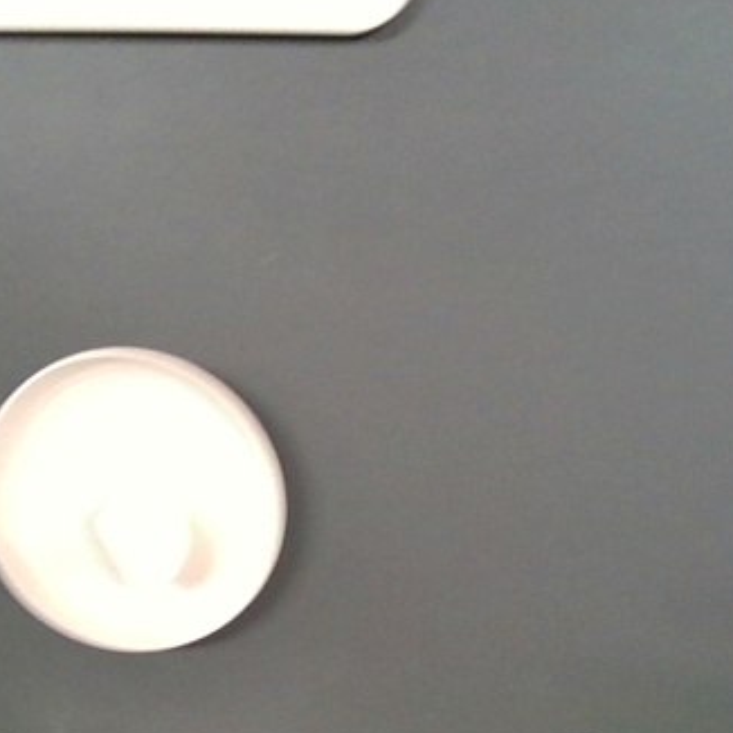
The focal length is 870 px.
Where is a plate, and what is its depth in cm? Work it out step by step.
Location: (52, 450)
Opposite edges: (130, 349), (130, 650)
Size in pixels = 650 - 349 = 301 px
Real size ≈ 20.0 cm
Distance = focal length × real size / size in pixels = 870 × 20.0 / 301 = 57.8 cm
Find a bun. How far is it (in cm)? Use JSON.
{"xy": [145, 545], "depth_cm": 56.7}
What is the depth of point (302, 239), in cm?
52.8
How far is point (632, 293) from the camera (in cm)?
52.1
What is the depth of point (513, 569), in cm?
56.5
